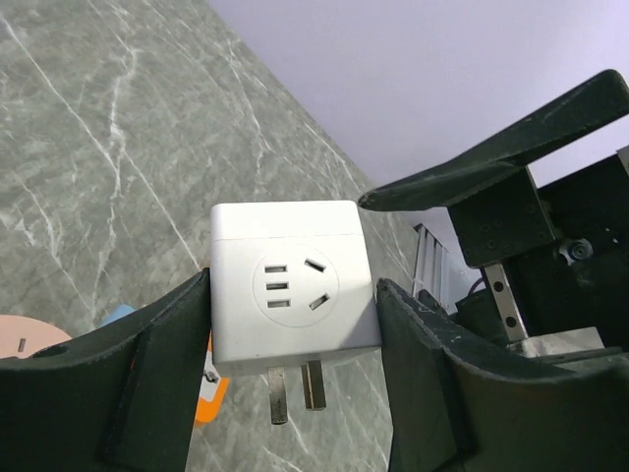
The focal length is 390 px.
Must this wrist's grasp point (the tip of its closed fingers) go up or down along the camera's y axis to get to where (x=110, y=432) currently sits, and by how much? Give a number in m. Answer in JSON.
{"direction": "down", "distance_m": 0.018}

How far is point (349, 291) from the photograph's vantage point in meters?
0.138

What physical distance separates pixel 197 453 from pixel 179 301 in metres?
0.225

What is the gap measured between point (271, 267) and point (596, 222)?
160 mm

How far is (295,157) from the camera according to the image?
1.916 feet

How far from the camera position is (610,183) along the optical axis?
180 millimetres

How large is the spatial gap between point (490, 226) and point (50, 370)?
20.8 centimetres

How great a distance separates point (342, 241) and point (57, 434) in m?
0.105

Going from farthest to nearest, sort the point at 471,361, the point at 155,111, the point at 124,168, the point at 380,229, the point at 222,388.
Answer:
the point at 380,229
the point at 155,111
the point at 124,168
the point at 222,388
the point at 471,361

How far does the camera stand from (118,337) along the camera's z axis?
0.084m

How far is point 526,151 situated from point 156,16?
0.535 m

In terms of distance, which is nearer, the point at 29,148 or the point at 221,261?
the point at 221,261

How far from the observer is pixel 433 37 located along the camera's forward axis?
23.54 inches

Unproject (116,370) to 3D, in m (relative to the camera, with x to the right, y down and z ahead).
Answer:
(-0.037, 0.025, 0.072)

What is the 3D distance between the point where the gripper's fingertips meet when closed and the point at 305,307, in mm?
19

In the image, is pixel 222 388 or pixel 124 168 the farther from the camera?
pixel 124 168

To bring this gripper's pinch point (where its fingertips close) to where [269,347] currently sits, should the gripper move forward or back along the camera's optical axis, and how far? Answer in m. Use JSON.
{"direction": "back", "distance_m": 0.025}

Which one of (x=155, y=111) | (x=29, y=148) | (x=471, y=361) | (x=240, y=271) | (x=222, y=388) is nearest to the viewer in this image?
(x=471, y=361)

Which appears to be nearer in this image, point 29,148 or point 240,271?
point 240,271

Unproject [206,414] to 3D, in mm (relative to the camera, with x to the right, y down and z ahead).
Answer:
(-75, 123, 268)

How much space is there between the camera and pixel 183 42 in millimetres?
532

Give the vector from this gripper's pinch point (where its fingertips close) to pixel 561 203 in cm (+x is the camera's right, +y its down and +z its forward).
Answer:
(13.3, -3.6, 4.5)

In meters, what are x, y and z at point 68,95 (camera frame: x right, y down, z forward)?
(-0.229, -0.134, 0.356)

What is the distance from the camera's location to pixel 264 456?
31.5 cm

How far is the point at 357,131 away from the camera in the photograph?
71.1 centimetres

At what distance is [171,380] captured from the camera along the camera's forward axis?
10.0cm

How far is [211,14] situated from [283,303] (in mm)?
654
